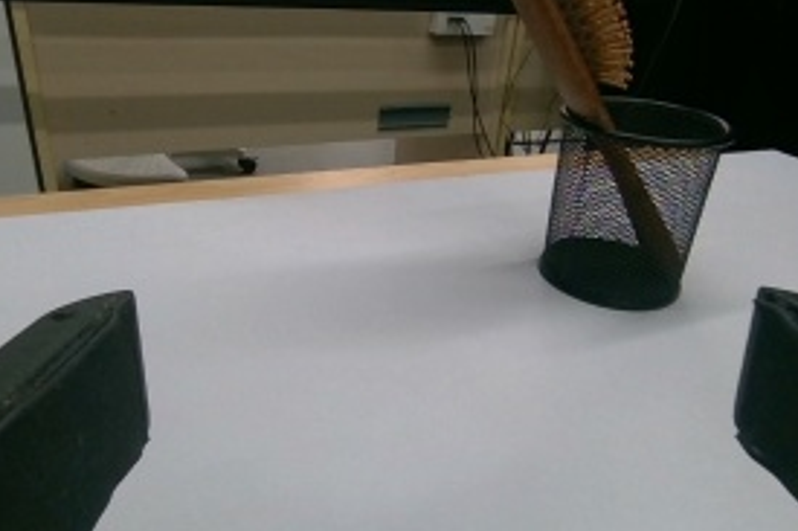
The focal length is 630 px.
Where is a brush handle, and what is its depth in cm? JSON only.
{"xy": [552, 18], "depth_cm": 29.1}
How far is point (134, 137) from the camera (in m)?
1.423
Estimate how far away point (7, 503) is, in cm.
6.1
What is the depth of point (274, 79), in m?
1.477
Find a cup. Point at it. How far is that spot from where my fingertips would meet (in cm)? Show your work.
Where the fingertips would meet: pixel (426, 317), depth ≈ 11.4 cm
Cup: pixel (677, 149), depth ≈ 30.5 cm
Ahead = object depth - fingertip depth = 30.5 - 11.4 = 19.1 cm
Right of the fingertips ≈ 13.9 cm
Down from the fingertips ≈ -6.9 cm
Distance = √(ahead² + right² + down²) = √(19.1² + 13.9² + (-6.9)²) = 24.6 cm
